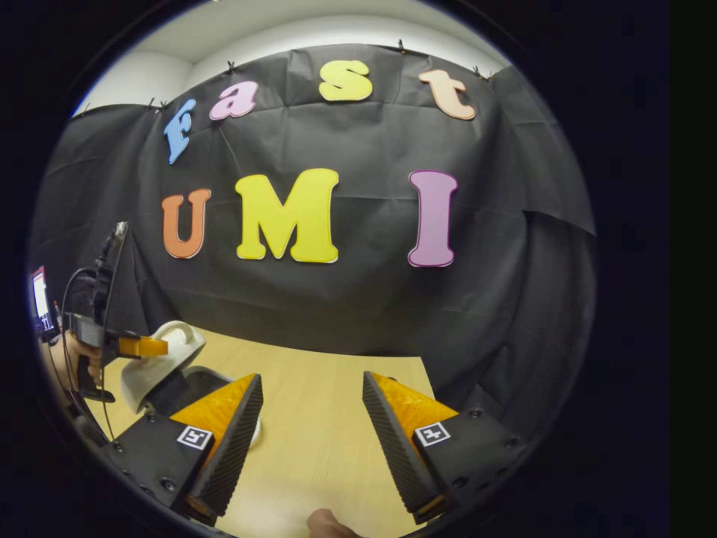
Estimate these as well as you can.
- the surface at (206, 276) / the surface at (317, 220) distance (mm): 500
- the wooden table at pixel (319, 441) depth estimate (mm): 436
- the surface at (317, 220) observed depth (mm): 699
- real distance the wooden table at pixel (319, 441) to the surface at (292, 300) (mm): 489
- camera-to-surface at (482, 199) distance (mm): 690
- the surface at (328, 247) z-depth (mm): 711
